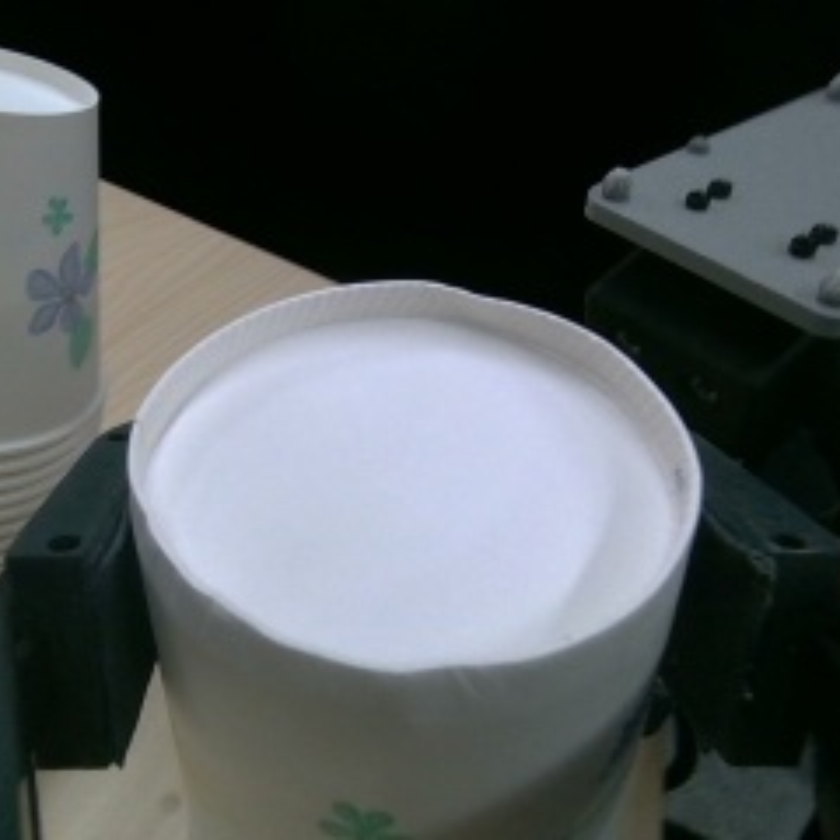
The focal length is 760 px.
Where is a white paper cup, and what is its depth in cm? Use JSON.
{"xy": [414, 463], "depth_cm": 8.0}
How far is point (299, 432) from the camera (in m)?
0.08
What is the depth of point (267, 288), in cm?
54.5
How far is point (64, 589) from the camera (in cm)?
7.1
